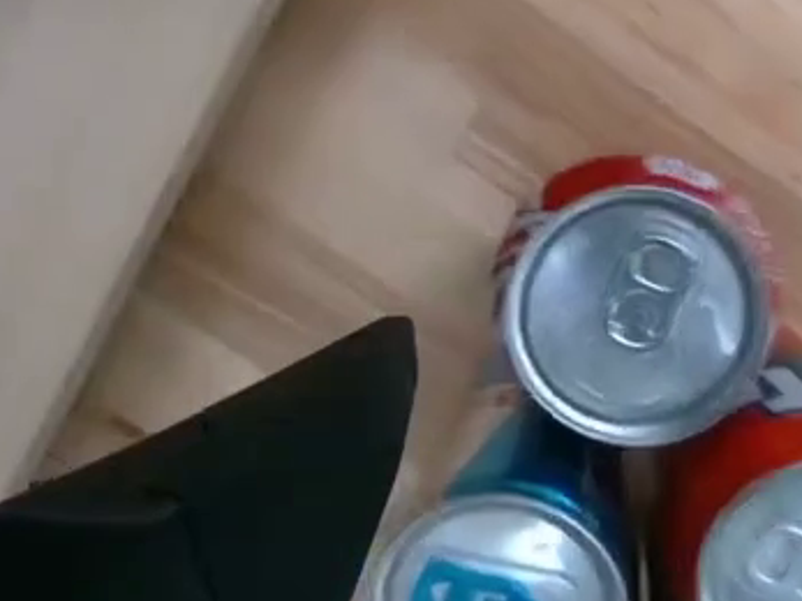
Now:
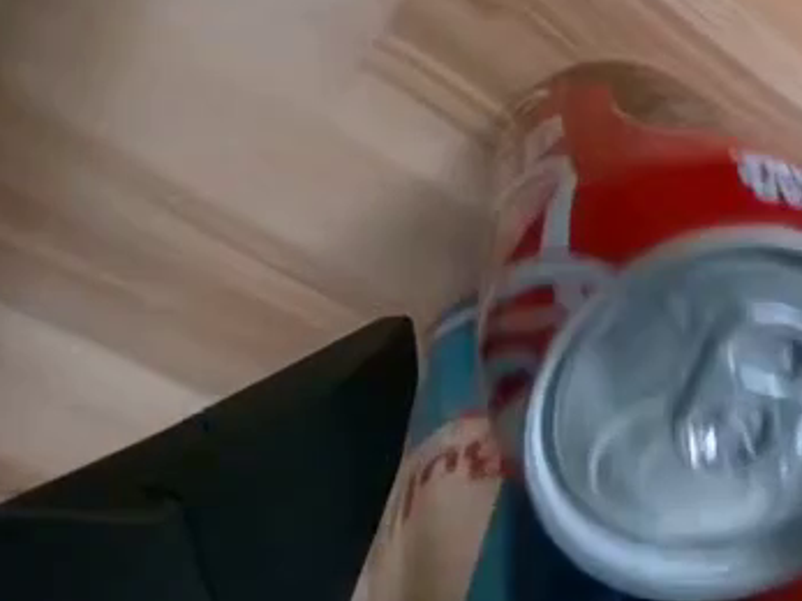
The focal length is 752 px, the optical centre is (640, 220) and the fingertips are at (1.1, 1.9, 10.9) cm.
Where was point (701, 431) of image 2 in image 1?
[617, 325]
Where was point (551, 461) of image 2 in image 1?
[525, 339]
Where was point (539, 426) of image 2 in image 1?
[517, 316]
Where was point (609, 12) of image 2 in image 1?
[624, 113]
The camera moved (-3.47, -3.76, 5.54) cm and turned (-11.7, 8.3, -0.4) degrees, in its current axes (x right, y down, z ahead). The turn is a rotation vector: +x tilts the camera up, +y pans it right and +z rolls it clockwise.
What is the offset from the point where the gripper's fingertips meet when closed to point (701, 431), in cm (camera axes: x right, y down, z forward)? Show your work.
Same point in image 1: (617, 325)
Lens distortion: small
Corrected for the turn = (617, 325) rotated by (11.7, -8.3, 0.4) degrees = (507, 170)
Disparity in y = 170 - 431 = -261 px
Pixels from centre = 170 - 220 = -50 px
Depth = (focal length * move down - pixels from centre * move ahead) / disparity = (752 * (-3.76) - (-50) * 5.54) / (-261) = (-2827.52 - (-277)) / (-261) = -2550.52 / (-261) = 9.8 cm
Right of the camera = (x - centre x) * depth / focal length = (701 - 640) * 9.8 / 752 = 0.8 cm
Down from the camera = (y - centre y) * depth / focal length = (431 - 220) * 9.8 / 752 = 2.7 cm
From the fingertips = (right, down, depth) - fingertips = (0.8, 2.7, 9.8) - (1.1, 1.9, 10.9) = (-0.3, 0.8, -1.1) cm
Between the fingers? yes
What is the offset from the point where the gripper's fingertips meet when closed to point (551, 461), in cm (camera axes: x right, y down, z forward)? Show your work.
Same point in image 1: (525, 339)
Lens distortion: small
Corrected for the turn = (525, 339) rotated by (11.7, -8.3, 0.4) degrees = (411, 184)
Disparity in y = 184 - 461 = -277 px
Pixels from centre = 184 - 220 = -36 px
Depth = (focal length * move down - pixels from centre * move ahead) / disparity = (752 * (-3.76) - (-36) * 5.54) / (-277) = (-2827.52 - (-199.44)) / (-277) = -2628.08 / (-277) = 9.5 cm
Right of the camera = (x - centre x) * depth / focal length = (551 - 640) * 9.5 / 752 = -1.1 cm
Down from the camera = (y - centre y) * depth / focal length = (461 - 220) * 9.5 / 752 = 3.0 cm
From the fingertips = (right, down, depth) - fingertips = (-1.1, 3.0, 9.5) - (1.1, 1.9, 10.9) = (-2.2, 1.1, -1.4) cm
Between the fingers? maybe
